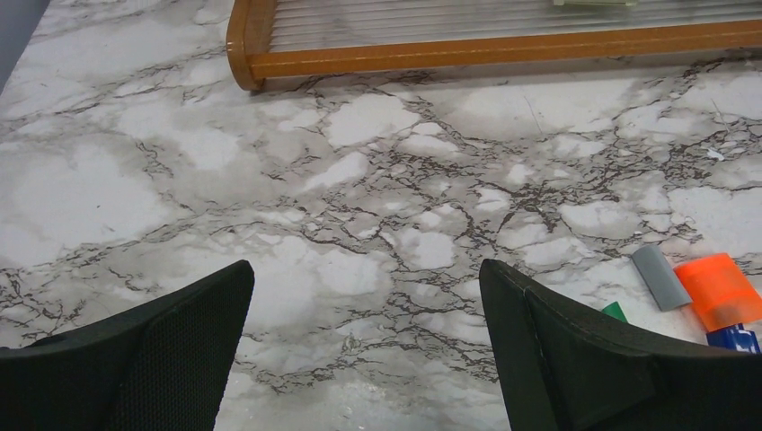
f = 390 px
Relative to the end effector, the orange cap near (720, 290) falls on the right.
